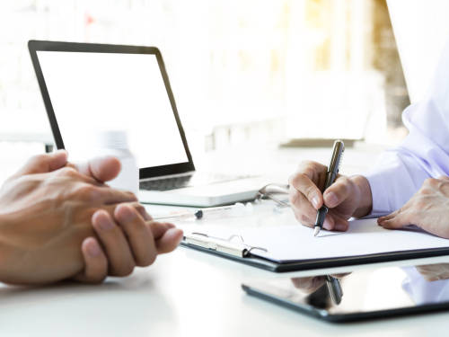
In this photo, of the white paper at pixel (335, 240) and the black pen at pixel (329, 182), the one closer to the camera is the white paper.
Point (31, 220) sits 0.748 m from the camera.
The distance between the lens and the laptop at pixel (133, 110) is 1.258 m.
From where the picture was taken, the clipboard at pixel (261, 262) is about 0.812 m away.
